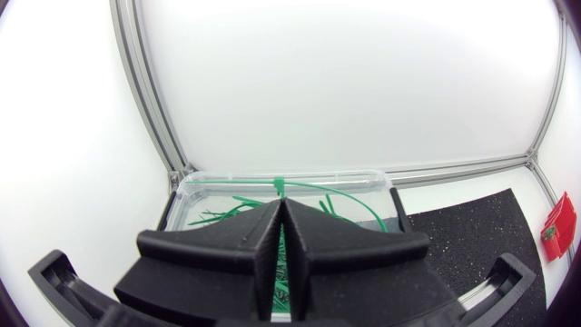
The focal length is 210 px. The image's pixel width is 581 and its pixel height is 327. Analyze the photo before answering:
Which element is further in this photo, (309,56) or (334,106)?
(334,106)

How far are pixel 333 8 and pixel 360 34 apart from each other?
61 mm

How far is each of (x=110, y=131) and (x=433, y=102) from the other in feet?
1.981

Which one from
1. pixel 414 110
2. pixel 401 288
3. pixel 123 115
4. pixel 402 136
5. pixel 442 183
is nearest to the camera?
pixel 401 288

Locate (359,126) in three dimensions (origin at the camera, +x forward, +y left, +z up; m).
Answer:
(0.390, -0.154, 0.043)

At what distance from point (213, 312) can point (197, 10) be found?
364 mm

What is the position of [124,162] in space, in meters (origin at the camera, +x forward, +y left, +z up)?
(0.278, 0.269, -0.024)

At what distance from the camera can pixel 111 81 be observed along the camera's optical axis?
0.232 m

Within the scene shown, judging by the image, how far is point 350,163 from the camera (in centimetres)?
45.0

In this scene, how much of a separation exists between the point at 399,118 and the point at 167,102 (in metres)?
0.473

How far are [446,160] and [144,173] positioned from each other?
729mm

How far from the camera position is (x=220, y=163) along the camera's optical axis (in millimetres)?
459

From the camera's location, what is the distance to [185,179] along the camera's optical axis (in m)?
0.271

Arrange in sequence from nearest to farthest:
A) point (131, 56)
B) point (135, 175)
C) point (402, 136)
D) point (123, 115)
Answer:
point (131, 56)
point (123, 115)
point (135, 175)
point (402, 136)

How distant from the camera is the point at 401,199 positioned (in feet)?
1.353

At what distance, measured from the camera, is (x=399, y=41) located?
10.89 inches

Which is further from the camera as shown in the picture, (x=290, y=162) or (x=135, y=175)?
(x=290, y=162)

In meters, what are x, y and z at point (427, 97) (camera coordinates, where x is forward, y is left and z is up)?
(0.336, -0.297, 0.103)

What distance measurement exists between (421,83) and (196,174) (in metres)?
0.431

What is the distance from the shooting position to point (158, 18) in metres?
0.258

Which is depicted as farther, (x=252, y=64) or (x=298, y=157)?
(x=298, y=157)

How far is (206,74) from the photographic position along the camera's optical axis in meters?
0.331

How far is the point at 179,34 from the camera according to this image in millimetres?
282
